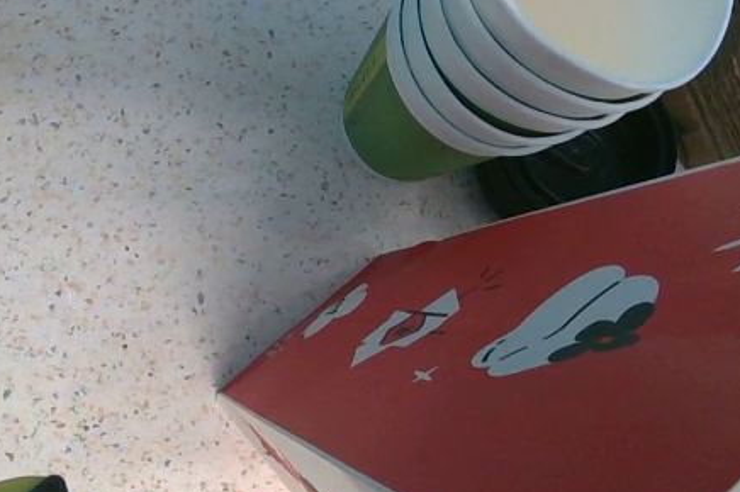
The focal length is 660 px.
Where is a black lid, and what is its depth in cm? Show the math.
Pixel: (632, 151)
Opposite edges: (488, 199), (674, 134)
Apparent size = √((674 − 488)² + (199 − 134)²) = 197 px
True size ≈ 9.6 cm
Depth = focal length × true size / apparent size = 660 × 9.6 / 197 = 32.2 cm
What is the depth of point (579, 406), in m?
0.102
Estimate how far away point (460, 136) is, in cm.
24.1
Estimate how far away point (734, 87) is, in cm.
33.2
